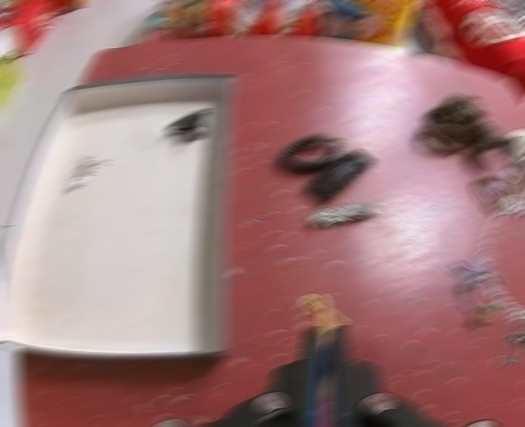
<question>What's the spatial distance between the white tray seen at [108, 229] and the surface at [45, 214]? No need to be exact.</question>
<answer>Around 86 mm.</answer>
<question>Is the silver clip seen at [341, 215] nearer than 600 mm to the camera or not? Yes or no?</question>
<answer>Yes.</answer>
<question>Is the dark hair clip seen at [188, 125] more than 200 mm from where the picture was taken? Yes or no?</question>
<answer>Yes.</answer>
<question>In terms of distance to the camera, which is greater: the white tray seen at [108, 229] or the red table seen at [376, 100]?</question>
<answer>The red table.</answer>
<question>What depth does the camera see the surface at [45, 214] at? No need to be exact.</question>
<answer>Around 289 mm.</answer>
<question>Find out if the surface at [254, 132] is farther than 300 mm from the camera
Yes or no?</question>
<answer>Yes.</answer>
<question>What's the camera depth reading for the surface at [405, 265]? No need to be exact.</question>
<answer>Around 281 mm.</answer>
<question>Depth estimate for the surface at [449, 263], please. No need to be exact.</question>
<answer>Around 284 mm.</answer>
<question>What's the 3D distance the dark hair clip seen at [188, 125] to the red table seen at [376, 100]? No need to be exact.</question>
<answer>Around 242 mm.</answer>
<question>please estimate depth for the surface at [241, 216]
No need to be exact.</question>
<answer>Around 300 mm.</answer>
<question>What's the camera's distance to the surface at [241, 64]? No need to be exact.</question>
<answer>Around 421 mm.</answer>
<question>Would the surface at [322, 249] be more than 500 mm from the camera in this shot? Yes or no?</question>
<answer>No.</answer>
